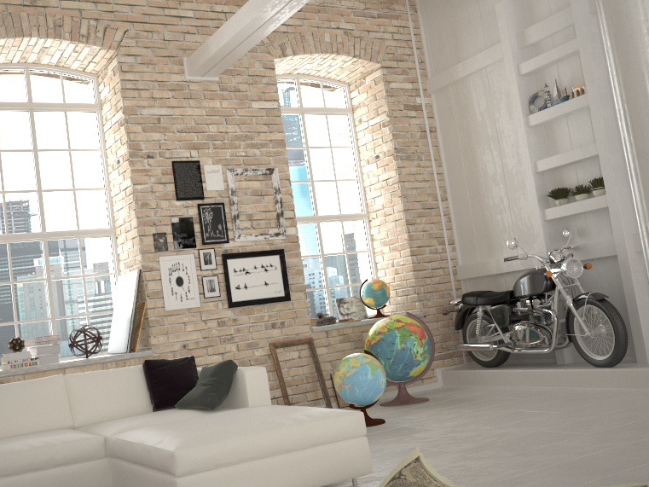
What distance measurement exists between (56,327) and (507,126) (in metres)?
5.12

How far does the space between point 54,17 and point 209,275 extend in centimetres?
283

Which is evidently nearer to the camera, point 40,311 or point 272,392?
point 40,311

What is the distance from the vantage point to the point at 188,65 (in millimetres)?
7488

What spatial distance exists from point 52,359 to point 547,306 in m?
4.74

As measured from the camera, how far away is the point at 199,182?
24.2ft

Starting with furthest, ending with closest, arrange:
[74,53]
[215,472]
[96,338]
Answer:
[74,53]
[96,338]
[215,472]

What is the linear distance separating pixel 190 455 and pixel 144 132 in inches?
168

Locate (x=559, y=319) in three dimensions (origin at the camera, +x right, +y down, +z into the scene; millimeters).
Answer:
(2217, 723, 7567)

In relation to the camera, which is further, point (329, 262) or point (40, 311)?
point (329, 262)

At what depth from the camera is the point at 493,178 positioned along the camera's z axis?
861 centimetres

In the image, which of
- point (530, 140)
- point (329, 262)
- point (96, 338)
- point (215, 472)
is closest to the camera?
point (215, 472)

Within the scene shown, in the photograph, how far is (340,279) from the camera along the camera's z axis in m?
9.00

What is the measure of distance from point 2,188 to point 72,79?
1.38 m

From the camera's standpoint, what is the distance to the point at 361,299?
8.80m

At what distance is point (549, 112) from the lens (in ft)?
25.5

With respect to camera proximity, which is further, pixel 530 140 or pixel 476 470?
pixel 530 140

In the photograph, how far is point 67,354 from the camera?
23.4 feet

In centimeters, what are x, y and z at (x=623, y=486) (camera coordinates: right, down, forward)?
(132, 108, 357)

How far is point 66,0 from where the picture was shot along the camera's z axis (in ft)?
22.8

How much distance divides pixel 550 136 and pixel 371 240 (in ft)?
7.83

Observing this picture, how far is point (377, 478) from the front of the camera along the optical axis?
14.5 feet

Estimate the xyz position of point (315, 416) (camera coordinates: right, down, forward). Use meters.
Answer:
(-0.05, 0.93, 4.11)
